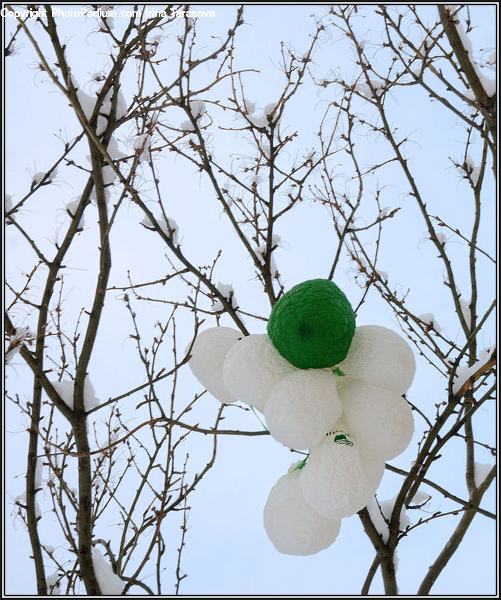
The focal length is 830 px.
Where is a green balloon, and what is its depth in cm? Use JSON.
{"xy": [312, 325], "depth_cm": 181.6}
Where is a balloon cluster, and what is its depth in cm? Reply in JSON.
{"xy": [317, 406], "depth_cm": 179.7}
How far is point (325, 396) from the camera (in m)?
1.817
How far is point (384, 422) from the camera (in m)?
1.840
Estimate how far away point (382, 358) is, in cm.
188.8
